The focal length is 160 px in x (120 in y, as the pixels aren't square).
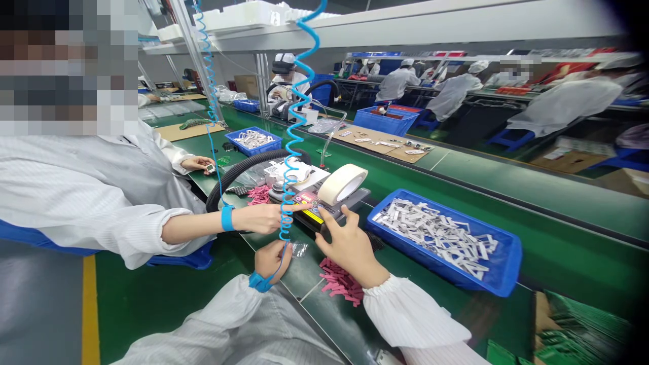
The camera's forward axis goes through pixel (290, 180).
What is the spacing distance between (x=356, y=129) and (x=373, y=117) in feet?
3.44

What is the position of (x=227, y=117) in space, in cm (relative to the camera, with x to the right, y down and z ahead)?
(-54.6, -72.9, 138.3)

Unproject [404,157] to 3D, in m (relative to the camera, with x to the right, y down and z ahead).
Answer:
(0.534, -0.140, 0.732)

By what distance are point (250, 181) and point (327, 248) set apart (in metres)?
0.38

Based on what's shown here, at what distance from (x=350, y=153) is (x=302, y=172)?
0.45 meters

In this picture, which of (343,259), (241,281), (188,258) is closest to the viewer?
(343,259)

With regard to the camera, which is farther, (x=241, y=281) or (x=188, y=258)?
(x=188, y=258)

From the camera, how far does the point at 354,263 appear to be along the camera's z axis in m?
0.25

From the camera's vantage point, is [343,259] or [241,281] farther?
[241,281]

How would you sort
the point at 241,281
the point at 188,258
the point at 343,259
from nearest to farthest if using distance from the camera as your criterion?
the point at 343,259, the point at 241,281, the point at 188,258

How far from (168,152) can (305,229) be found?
66.8 centimetres

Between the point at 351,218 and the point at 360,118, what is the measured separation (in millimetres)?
2041

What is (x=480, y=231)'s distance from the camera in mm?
372

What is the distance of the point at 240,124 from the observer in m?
1.33

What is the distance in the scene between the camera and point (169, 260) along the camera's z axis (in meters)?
0.85

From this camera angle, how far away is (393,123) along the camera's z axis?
168.6 centimetres

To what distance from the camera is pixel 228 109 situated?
1385 mm

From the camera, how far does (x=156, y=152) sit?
0.54 m

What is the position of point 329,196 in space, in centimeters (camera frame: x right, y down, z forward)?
(7.2, 3.9, 28.3)

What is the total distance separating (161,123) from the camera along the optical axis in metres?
1.22

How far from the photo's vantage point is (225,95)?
1745 millimetres

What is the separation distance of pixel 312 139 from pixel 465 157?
79.4cm
